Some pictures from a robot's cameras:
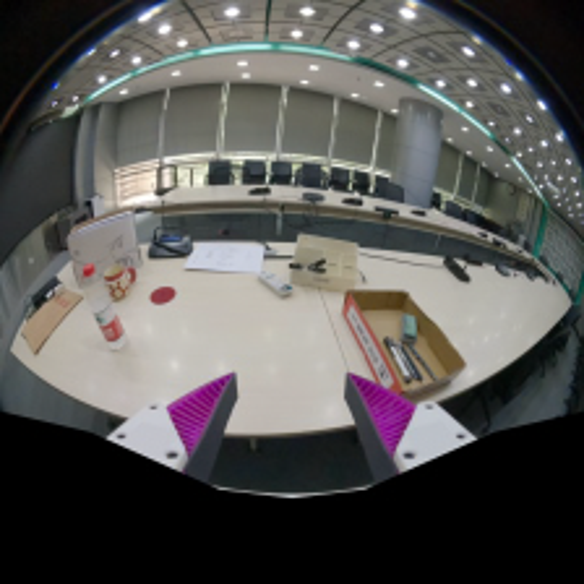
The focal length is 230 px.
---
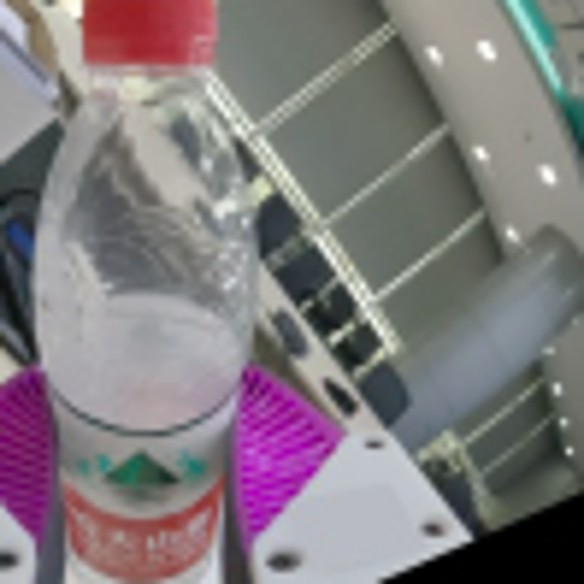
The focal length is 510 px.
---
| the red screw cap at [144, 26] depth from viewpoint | 0.08 m |
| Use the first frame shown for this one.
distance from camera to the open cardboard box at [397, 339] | 0.57 m |
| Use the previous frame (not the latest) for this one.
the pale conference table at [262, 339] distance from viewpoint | 0.54 m |
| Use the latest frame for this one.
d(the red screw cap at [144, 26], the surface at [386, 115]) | 5.66 m |
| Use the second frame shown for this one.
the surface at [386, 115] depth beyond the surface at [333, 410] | 3.34 m |
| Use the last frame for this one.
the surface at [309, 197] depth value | 5.60 m |
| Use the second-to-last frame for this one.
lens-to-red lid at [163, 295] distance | 0.63 m |
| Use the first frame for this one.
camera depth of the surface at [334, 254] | 0.79 m |
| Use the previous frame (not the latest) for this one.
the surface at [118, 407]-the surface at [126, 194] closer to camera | the surface at [118, 407] |
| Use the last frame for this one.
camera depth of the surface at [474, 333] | 4.62 m |
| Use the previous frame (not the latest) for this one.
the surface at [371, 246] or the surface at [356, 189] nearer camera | the surface at [371, 246] |
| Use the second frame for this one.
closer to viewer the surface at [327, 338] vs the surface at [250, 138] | the surface at [250, 138] |
